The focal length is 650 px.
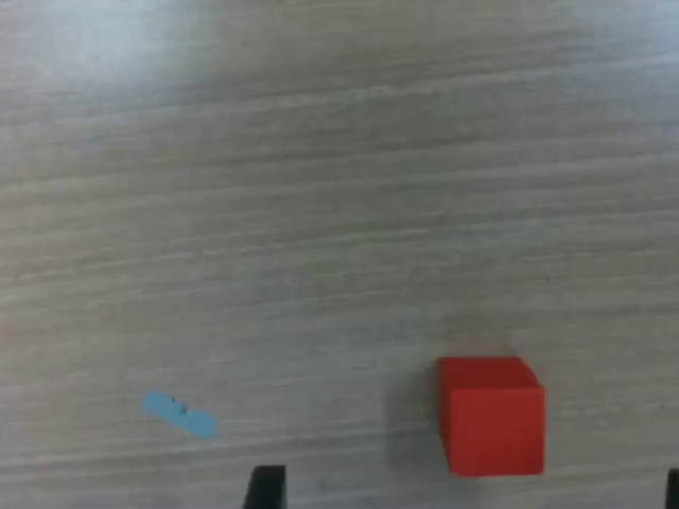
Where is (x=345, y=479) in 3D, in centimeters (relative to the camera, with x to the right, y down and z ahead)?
(0.2, 7.1, 20.7)

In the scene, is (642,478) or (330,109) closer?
(330,109)

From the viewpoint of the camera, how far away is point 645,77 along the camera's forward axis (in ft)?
0.602

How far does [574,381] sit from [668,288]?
0.039 metres

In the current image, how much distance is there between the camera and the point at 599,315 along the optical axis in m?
0.197

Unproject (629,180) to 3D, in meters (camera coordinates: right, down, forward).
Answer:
(0.084, -0.022, 0.189)

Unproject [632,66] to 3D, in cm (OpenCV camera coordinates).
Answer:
(8.2, -5.3, 18.3)

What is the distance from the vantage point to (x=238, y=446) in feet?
0.672

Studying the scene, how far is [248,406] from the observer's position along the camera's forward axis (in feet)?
0.663

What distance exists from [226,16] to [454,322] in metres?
0.110

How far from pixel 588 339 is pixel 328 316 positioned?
0.079 m

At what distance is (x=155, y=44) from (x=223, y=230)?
0.055 meters

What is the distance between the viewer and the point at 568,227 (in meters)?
0.192

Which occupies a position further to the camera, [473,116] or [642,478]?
[642,478]

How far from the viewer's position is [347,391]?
0.660ft

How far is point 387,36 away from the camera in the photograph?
0.181m

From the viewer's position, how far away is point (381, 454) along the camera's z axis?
0.205 meters

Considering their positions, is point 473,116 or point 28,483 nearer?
point 473,116

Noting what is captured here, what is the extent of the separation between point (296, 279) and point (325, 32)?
7.1 centimetres

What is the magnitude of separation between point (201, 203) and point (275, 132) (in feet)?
0.099

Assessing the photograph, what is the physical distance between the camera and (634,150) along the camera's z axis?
0.187 meters
